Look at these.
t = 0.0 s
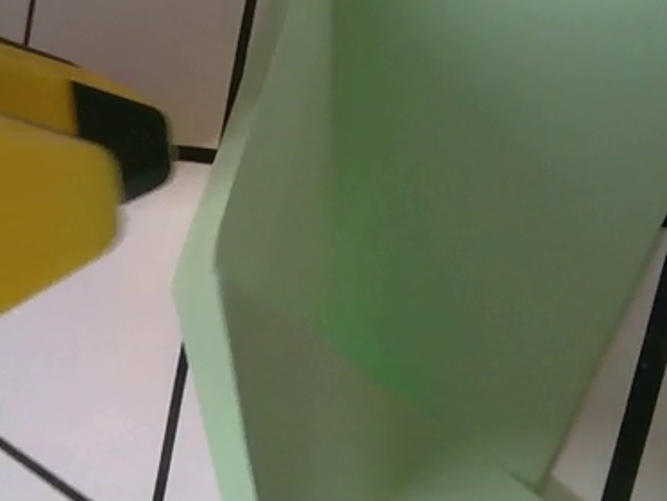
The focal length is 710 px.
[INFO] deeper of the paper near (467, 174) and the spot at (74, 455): The spot at (74, 455)
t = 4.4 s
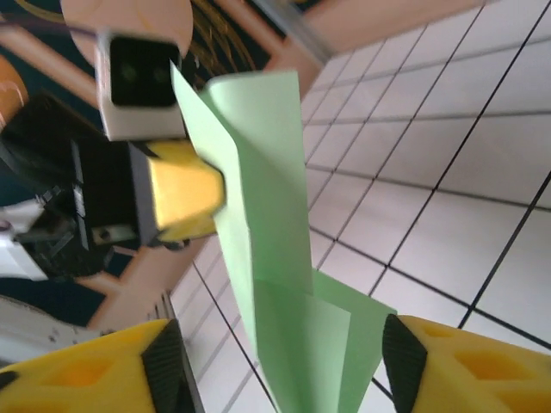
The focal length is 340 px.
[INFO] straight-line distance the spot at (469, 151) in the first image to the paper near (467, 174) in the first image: 4 mm
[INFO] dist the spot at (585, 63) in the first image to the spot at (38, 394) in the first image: 172 mm
